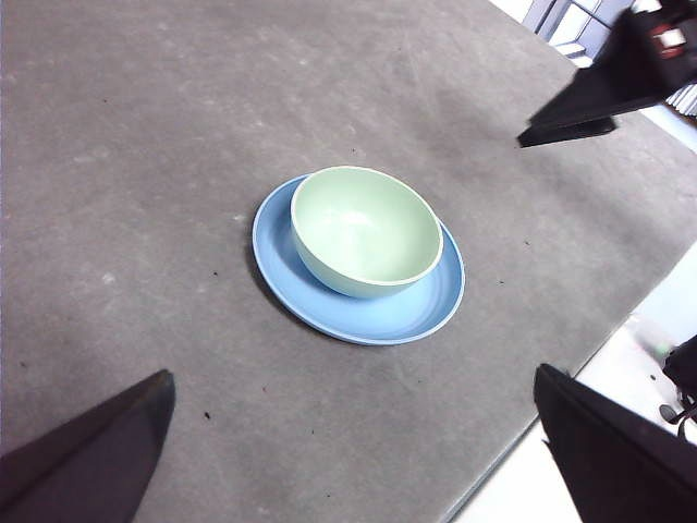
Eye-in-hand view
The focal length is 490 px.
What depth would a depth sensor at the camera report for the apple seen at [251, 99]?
I can't spot any apple.
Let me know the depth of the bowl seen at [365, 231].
Maybe 487 mm.
